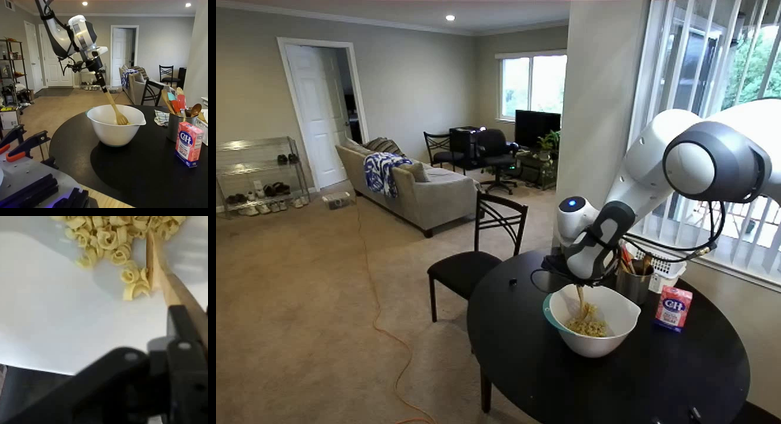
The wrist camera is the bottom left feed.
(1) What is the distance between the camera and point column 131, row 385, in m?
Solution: approx. 0.116 metres
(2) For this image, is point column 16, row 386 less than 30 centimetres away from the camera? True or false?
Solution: false
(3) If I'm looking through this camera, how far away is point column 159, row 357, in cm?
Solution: approx. 13.0 centimetres
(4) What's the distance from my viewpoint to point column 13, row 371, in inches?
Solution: approx. 25.6 inches
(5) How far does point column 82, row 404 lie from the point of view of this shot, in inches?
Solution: approx. 4.0 inches
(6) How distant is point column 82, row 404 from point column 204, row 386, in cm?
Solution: approx. 3.2 centimetres
